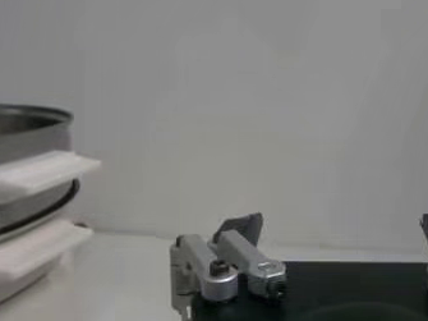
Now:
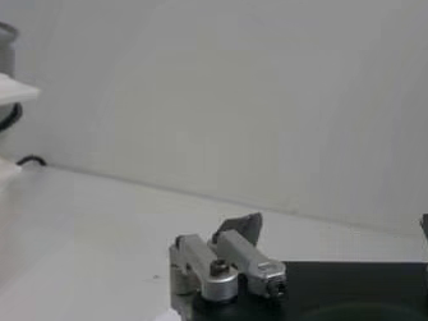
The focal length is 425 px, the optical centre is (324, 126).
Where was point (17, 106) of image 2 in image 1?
[74, 181]
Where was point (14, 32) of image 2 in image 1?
[68, 117]
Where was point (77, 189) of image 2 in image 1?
[121, 250]
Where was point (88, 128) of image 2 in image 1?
[125, 192]
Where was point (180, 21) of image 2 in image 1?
[199, 83]
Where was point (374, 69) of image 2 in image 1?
[379, 103]
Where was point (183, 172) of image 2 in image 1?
[215, 220]
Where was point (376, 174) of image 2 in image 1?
[394, 199]
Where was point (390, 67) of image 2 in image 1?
[392, 99]
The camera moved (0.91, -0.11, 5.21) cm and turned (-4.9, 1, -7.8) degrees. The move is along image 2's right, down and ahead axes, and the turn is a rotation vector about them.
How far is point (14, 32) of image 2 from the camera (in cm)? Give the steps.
Match in image 1: (68, 117)
Lens distortion: small
Corrected for the turn = (68, 117) rotated by (4.9, -1, 7.8) degrees = (62, 44)
Parallax in x = 62 − 14 = 48 px
Pixels from centre = 62 − 324 = -262 px
Depth = (focal length × move right − pixels from centre × move ahead) / parallax = (425 × 0.91 − (-262) × 5.21) / 48 = (386.75 − (-1365.02)) / 48 = 1751.77 / 48 = 36.5 cm
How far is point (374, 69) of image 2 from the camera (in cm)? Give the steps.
Match in image 1: (379, 103)
Lens distortion: small
Corrected for the turn = (379, 103) rotated by (4.9, -1, 7.8) degrees = (377, 74)
Parallax in y = 74 − 69 = 5 px, too small to triangulate
Depth by eye ≈ 56.7 cm
